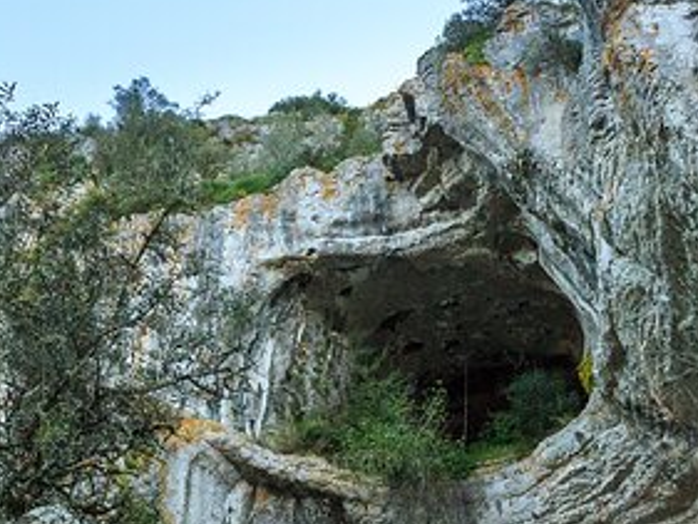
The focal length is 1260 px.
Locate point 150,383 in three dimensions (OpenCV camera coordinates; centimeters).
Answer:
(-169, 104, 1065)

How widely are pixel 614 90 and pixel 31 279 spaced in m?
18.1

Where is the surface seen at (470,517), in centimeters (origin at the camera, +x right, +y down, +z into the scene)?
(286, 601, 2916)

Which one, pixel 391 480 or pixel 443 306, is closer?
pixel 391 480

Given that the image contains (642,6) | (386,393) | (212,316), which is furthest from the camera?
(386,393)

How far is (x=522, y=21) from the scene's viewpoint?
3168 cm

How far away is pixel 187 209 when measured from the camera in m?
11.6

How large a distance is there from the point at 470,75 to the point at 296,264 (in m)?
7.18

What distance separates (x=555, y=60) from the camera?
30524 millimetres

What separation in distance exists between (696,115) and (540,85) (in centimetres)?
748

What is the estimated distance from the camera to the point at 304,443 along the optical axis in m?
31.9

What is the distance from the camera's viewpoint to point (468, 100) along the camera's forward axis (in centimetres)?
3125

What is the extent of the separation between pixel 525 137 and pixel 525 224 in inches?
129

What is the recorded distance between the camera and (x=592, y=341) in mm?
30147

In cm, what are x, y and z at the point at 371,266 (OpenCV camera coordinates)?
(62, 16, 3495)

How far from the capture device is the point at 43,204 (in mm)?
11286

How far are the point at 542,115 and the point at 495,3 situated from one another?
15715 millimetres

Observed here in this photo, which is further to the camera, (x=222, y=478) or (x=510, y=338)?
(x=510, y=338)

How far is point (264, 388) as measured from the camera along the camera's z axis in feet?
109

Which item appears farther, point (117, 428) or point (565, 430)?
point (565, 430)

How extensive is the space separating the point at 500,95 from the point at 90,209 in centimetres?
2099

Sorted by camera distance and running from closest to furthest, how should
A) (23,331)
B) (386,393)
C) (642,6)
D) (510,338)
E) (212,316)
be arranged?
(23,331)
(212,316)
(642,6)
(386,393)
(510,338)

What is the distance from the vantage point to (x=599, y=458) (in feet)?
89.5
